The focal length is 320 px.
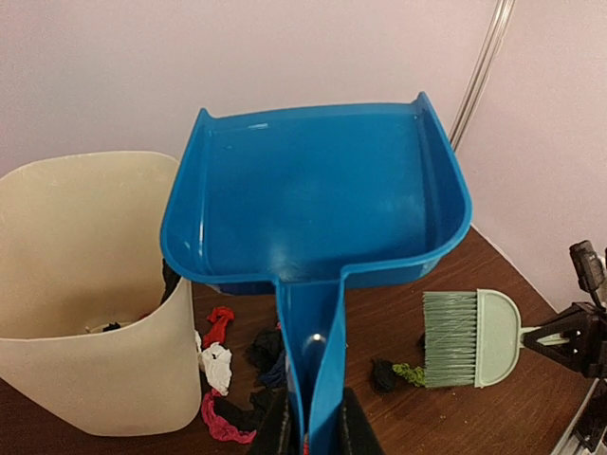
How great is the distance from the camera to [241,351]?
426mm

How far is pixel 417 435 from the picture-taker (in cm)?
36.7

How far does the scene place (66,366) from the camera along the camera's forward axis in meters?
0.14

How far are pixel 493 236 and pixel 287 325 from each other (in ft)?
2.95

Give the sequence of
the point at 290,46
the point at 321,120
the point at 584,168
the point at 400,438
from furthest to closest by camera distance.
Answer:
the point at 584,168 → the point at 290,46 → the point at 400,438 → the point at 321,120

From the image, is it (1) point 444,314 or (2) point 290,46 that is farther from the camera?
(2) point 290,46

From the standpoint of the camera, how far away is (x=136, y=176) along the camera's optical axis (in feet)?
0.94

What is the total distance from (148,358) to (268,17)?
0.52m

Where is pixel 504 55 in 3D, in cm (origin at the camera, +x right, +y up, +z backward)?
(51.9, 49.0, -65.5)

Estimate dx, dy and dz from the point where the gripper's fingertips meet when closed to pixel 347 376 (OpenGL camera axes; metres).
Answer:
(0.051, -0.146, -0.332)

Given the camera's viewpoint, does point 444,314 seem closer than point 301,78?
Yes

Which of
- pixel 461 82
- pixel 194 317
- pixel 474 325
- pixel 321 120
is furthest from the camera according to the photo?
pixel 461 82

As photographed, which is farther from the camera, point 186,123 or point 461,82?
point 461,82

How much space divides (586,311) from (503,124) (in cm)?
63.8

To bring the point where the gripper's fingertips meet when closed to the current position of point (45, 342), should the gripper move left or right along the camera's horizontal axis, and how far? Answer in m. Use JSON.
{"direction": "left", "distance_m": 0.145}

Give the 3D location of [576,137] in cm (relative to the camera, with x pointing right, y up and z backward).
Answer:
(61.9, 23.3, -54.4)

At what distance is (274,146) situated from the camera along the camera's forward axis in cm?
15.3

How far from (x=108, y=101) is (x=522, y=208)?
0.95 metres

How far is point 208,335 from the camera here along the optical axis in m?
0.42

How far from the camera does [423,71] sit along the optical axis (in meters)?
0.67

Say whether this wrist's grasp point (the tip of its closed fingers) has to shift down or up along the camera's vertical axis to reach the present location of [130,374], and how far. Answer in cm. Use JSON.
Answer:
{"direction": "down", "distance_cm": 4.0}

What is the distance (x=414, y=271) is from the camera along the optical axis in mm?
100

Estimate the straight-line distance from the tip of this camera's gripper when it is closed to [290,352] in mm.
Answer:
23

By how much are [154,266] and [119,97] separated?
0.29 meters

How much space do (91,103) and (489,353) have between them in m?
0.66

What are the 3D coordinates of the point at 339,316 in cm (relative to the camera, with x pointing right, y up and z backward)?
(0.8, -2.2, -8.5)

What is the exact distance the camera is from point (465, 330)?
1.046ft
